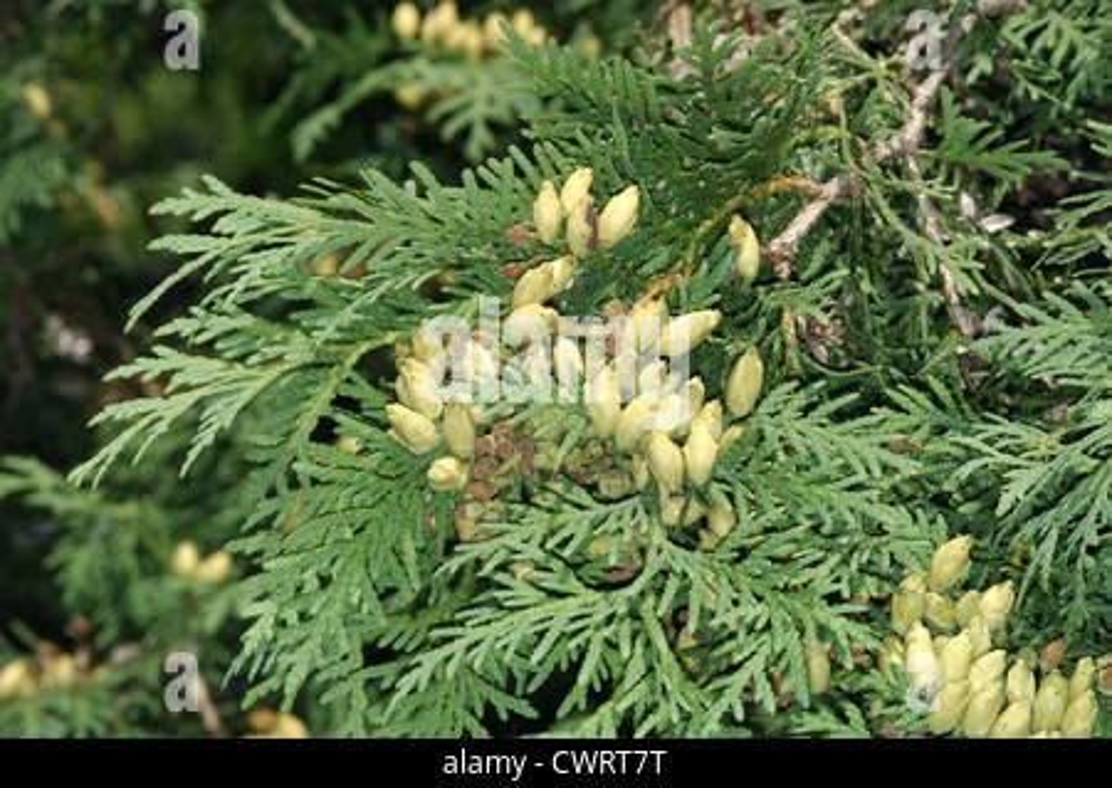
[INFO] the immature cone near 745,384 real width: 5 mm.
[INFO] the immature cone near 745,384 overall length: 10 mm.
